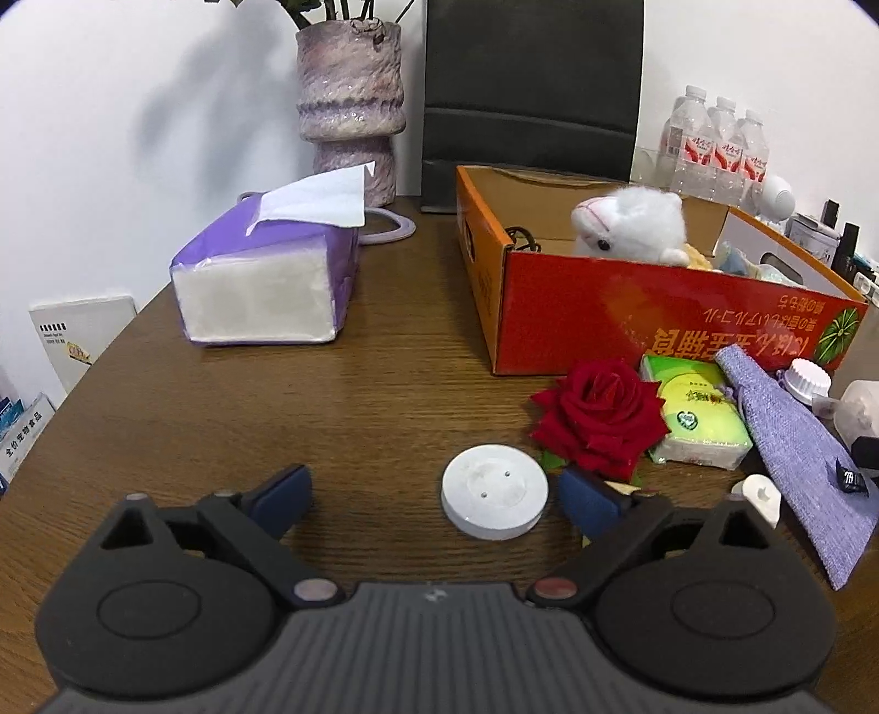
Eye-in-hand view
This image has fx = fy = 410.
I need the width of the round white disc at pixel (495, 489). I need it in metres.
About 0.040 m across.
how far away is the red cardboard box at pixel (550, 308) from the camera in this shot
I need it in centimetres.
I'd estimate 19.0 cm.
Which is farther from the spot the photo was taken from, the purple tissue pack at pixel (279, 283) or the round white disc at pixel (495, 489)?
the purple tissue pack
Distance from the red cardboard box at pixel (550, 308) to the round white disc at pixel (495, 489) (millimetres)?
My estimate is 90 mm.
